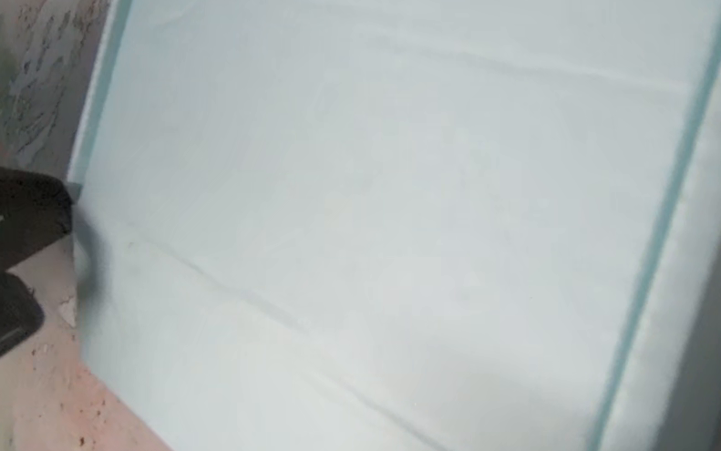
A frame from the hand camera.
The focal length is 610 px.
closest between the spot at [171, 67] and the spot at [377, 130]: the spot at [377, 130]
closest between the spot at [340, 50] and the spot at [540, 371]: the spot at [540, 371]
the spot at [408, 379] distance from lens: 3.5 inches
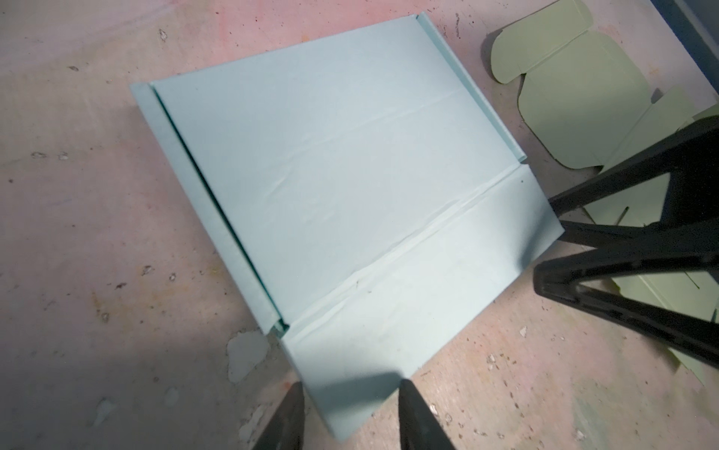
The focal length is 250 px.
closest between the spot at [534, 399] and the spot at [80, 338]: the spot at [80, 338]
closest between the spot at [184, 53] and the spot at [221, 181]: the spot at [221, 181]
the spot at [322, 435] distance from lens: 4.6 inches
